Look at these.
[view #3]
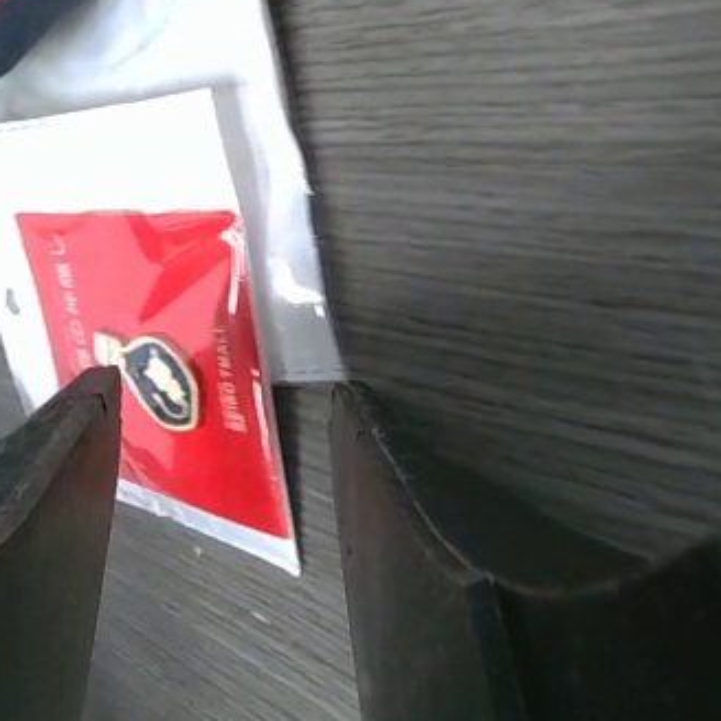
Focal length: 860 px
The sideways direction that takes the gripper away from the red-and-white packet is right.
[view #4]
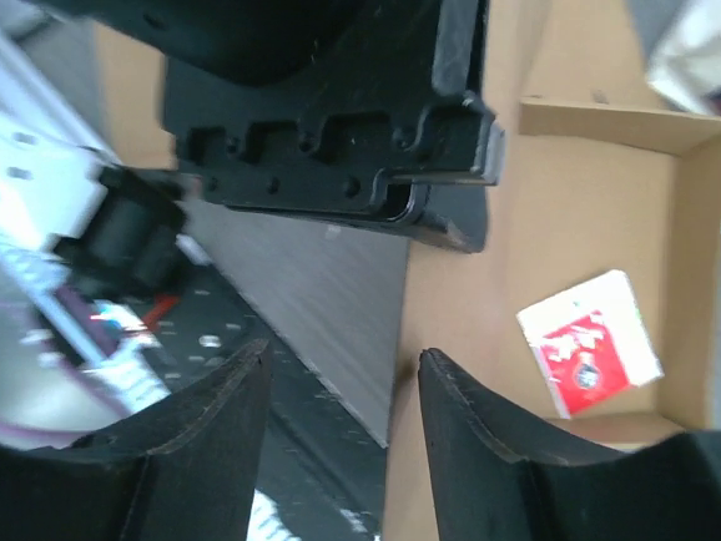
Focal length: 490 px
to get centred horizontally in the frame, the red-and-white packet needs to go left.
